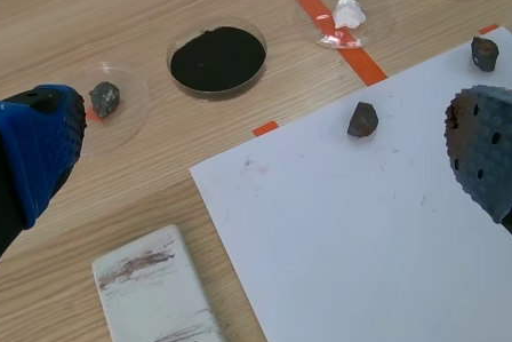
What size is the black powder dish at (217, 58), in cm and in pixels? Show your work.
Real size ≈ 8.7 cm
Edges: (172, 73), (265, 45)
Apparent size = √((265 − 172)² + (73 − 45)²) = 97 px
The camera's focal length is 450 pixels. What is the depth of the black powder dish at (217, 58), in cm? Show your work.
Distance = focal length × real size / apparent size = 450 × 8.7 / 97 = 40.4 cm
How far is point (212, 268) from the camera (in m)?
0.299
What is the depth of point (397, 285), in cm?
27.9
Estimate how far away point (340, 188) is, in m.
0.321
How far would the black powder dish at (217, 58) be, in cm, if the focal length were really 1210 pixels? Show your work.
Distance = focal length × real size / apparent size = 1210 × 8.7 / 97 = 108.5 cm
